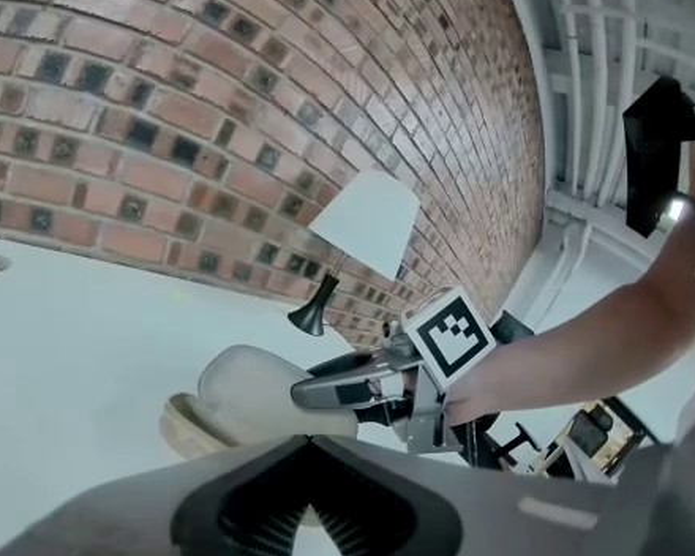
**Report the point-to-point distance between the spot at 302,248 and the point @ 248,383. Report lengths in cm.**
40.7 cm.

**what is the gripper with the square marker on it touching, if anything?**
it looks like its jaws are at the pale, rounded, shoe-like object on the table.

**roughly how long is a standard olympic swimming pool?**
50 metres

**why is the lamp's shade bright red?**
it isn't red, the lampshade is white.

**Tell me the distance from the camera to the point @ 248,383. Report lengths in cm.**
20.2 cm.

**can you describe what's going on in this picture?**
it's a tilted, wide-angle view of a white tabletop next to a brick wall, with a lamp and a pale rounded object on the table. someone's arm reaches in from the right with a hand-held gripper that has a black and white square marker on it. pipes run along the white ceiling in the upper right.

